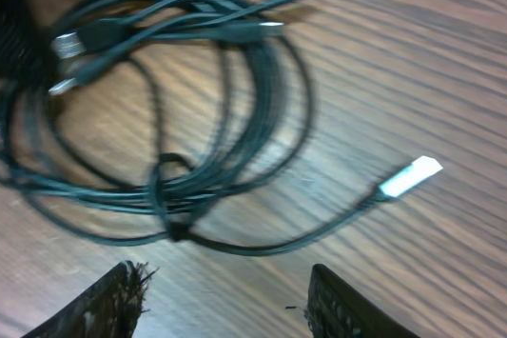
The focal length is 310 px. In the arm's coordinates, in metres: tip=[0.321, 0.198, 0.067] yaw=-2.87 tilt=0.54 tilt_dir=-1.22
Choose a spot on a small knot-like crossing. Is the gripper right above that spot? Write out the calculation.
Small knot-like crossing: at (171, 209)
Going straight down, the gripper lands at: (234, 244)
Offset right in the image ≈ -0.037 m
Offset up in the image ≈ 0.017 m
Image right, in the arm's axes = (cos(yaw), sin(yaw)) = (cos(-2.87), sin(-2.87)) = (-0.963, -0.268)
Image up, in the arm's axes = (-sin(yaw), cos(yaw)) = (0.268, -0.963)
Move = offset right · image right + offset up · image up = -0.037 · (-0.963, -0.268) + 0.017 · (0.268, -0.963) = (0.040, -0.006) m
Goal = tip + move = (0.321, 0.198) + (0.040, -0.006) = (0.361, 0.192) m
Length of the move = √(0.040² + (-0.006)²) = 0.040 m
Lined up (within 0.02 m)? 0.040 ≥ 0.02, so no
